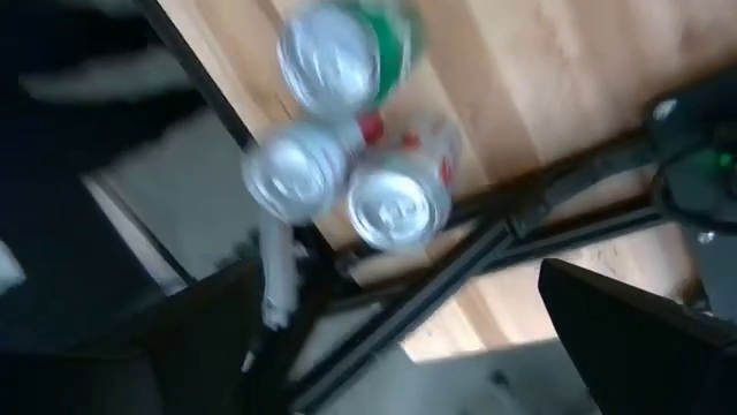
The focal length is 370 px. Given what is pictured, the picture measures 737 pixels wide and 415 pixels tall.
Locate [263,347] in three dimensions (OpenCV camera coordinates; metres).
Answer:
(-0.086, 0.107, 0.283)

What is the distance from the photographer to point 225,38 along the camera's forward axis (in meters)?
0.319

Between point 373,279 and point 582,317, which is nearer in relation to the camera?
point 582,317

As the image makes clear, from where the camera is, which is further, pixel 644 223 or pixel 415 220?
pixel 644 223

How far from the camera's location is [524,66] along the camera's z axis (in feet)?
0.882

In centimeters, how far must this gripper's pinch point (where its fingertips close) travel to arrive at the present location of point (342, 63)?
11.8

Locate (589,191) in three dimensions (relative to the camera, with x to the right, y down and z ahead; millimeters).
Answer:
(170, -12, 296)

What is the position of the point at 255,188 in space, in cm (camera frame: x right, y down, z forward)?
(-7.7, -1.2, 23.9)

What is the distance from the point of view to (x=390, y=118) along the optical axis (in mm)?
315

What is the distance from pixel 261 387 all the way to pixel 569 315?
227 mm

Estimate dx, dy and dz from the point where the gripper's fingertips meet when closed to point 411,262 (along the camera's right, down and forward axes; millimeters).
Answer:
(26, 38, 273)

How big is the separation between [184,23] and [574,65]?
0.318m

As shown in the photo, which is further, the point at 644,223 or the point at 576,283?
the point at 644,223

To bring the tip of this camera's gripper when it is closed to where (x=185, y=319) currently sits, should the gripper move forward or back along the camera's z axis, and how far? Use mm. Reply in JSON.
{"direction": "back", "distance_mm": 41}

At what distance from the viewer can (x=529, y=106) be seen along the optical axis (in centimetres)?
28.1

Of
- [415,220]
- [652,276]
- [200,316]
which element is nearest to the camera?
[200,316]

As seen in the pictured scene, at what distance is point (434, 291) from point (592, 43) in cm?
20.0

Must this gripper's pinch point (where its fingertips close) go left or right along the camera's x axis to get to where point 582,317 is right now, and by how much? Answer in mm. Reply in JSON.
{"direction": "right", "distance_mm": 39}

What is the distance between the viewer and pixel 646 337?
0.071 m

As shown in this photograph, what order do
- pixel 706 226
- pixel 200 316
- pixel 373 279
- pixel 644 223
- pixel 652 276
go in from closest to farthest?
pixel 200 316, pixel 706 226, pixel 644 223, pixel 652 276, pixel 373 279

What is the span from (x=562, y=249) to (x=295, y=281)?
0.234 meters

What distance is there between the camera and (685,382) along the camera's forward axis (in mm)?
63

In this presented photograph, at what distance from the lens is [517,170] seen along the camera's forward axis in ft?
1.008

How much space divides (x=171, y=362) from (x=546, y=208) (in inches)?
10.61

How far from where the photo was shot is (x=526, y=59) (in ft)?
0.874

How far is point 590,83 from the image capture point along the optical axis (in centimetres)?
26.3

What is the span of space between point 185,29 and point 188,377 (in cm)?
34.3
